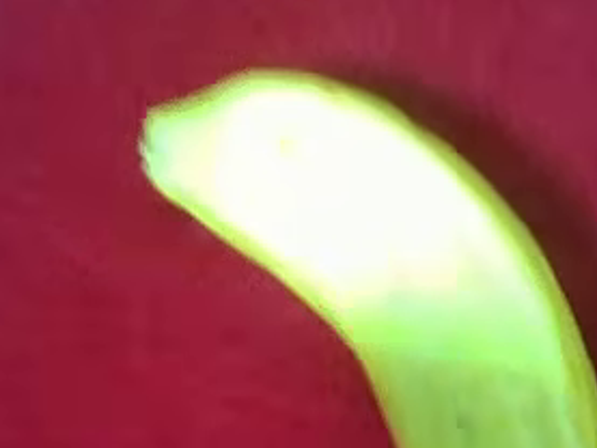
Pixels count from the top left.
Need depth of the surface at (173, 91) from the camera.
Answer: About 258 mm.
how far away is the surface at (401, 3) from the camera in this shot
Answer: Close to 253 mm.
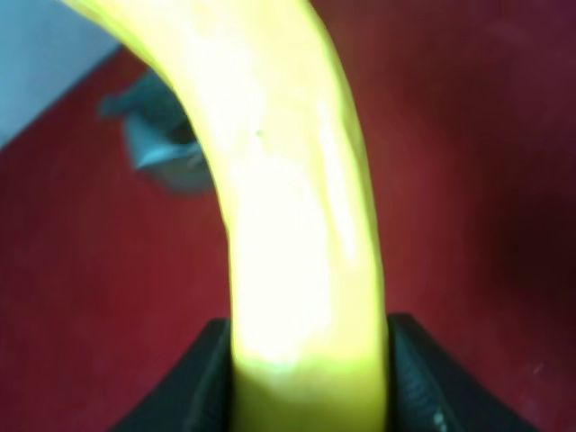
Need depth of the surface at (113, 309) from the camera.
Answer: About 396 mm.
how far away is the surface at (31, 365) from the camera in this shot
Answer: Close to 389 mm.
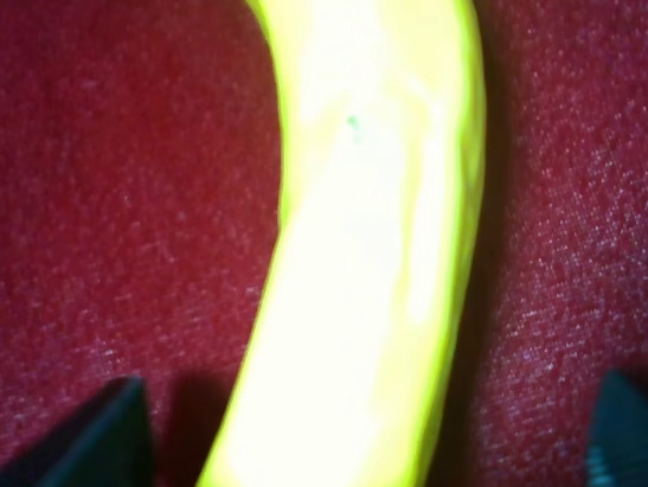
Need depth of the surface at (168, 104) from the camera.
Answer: About 143 mm.
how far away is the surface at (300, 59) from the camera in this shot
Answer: Close to 109 mm.
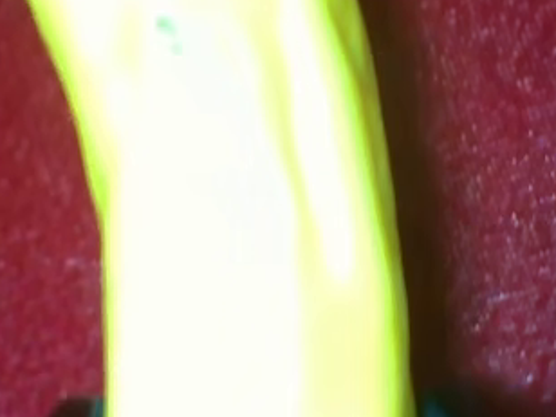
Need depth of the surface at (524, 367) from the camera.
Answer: About 117 mm.
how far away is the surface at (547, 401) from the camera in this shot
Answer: Close to 117 mm.
